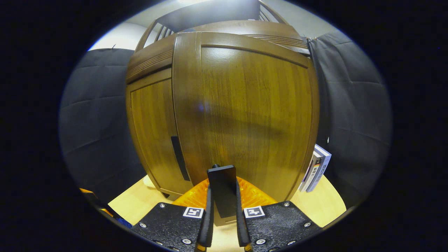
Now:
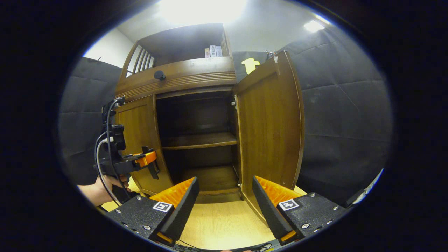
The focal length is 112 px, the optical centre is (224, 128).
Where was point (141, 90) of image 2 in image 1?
[160, 58]
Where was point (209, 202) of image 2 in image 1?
hidden
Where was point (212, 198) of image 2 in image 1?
hidden
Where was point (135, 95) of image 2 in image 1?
[150, 65]
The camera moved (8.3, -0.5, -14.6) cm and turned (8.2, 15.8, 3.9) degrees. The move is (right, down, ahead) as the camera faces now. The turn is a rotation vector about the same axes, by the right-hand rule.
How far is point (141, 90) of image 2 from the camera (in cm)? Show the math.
In image 1: (160, 58)
Lens distortion: too large to triangulate
Depth by eye ~ 31.5 cm
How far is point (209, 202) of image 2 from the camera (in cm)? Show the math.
In image 1: hidden, so can't triangulate
Depth by eye ~ 45.1 cm
